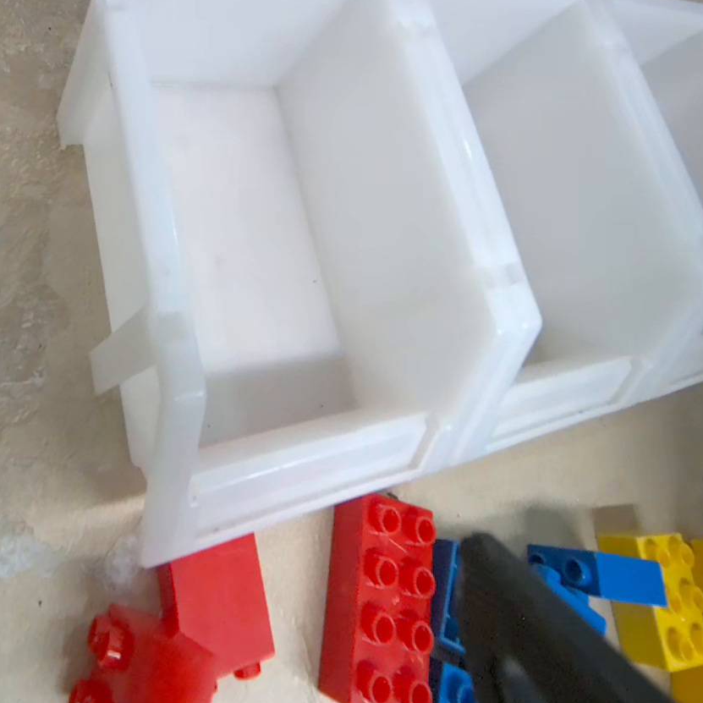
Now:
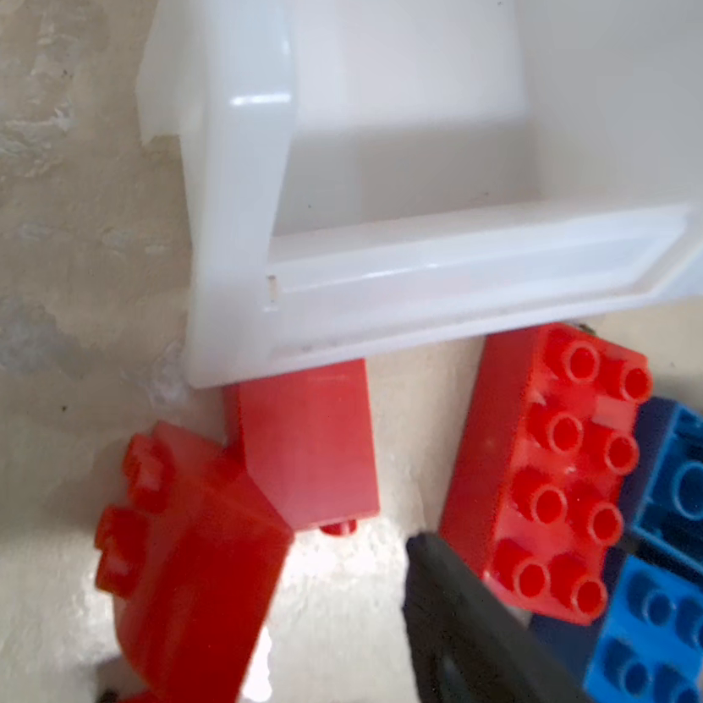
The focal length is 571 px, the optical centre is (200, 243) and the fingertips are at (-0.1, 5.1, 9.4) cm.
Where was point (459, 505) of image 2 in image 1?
[331, 641]
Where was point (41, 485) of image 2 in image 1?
[23, 670]
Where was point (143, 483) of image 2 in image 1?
[111, 647]
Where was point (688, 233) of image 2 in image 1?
[427, 430]
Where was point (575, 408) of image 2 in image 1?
[390, 553]
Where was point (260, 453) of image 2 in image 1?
[189, 614]
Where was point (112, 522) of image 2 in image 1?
[84, 688]
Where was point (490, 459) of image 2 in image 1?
[345, 601]
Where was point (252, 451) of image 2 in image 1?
[183, 614]
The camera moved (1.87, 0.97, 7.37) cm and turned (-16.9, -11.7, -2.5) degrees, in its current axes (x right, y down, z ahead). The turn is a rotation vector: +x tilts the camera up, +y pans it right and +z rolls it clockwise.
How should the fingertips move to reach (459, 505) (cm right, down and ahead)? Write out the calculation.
Same point in image 1: (331, 641)
Lens distortion: small, but non-square pixels can throw off triangulation
Depth ≈ 14.8 cm
Right of the camera ≈ 6.8 cm
Down from the camera ≈ 6.4 cm
Offset = (right, down, depth) - fingertips = (6.8, 6.4, 14.8) - (-0.1, 5.1, 9.4) = (6.9, 1.3, 5.4) cm
Between the fingers? no
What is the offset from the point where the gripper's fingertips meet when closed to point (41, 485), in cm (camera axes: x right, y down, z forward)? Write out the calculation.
Same point in image 1: (23, 670)
Lens distortion: small
Corrected for the turn = (23, 670) rotated by (16.9, 11.7, 2.5) degrees = (150, 435)
Parallax in x = 150 - 41 = 109 px
Pixels from centre = 150 - 200 = -50 px
Depth = (focal length × move right - pixels from centre × move ahead) / parallax = (571 × 1.87 - (-50) × 7.37) / 109 = (1067.77 - (-368.5)) / 109 = 1436.27 / 109 = 13.2 cm
Right of the camera ≈ -3.7 cm
Down from the camera ≈ 5.2 cm
Offset = (right, down, depth) - fingertips = (-3.7, 5.2, 13.2) - (-0.1, 5.1, 9.4) = (-3.6, 0.1, 3.8) cm
Between the fingers? no
